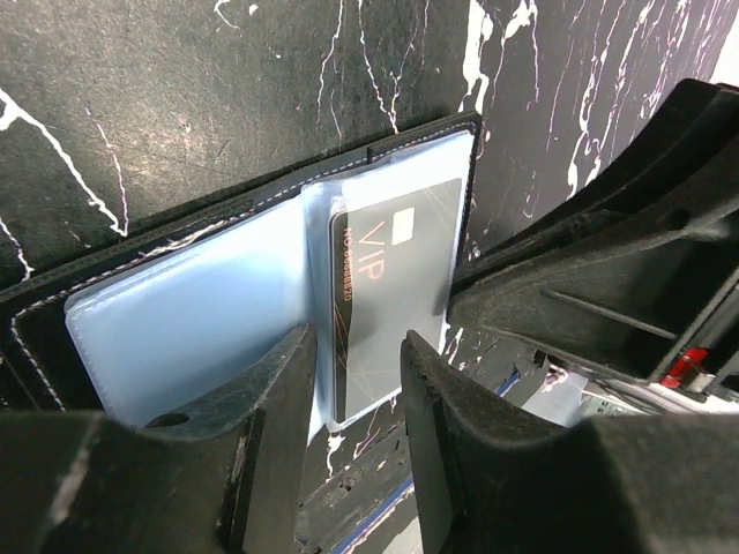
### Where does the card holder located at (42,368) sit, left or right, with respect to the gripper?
left

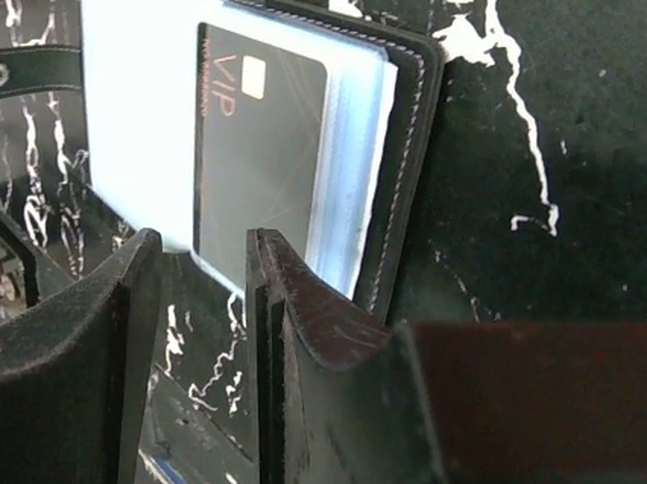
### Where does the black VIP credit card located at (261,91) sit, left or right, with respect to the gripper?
right

